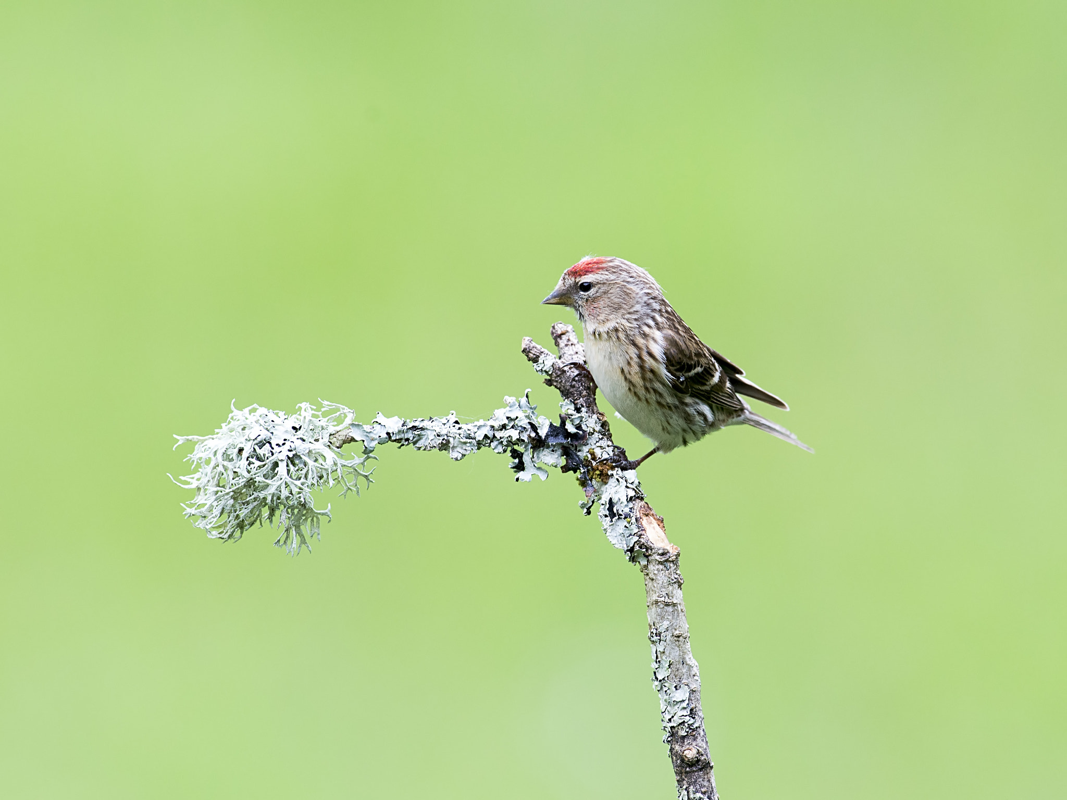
[request] Estimate how far from the lens the small finch is. (Unit: meters) Just the number.
[reply] 0.454
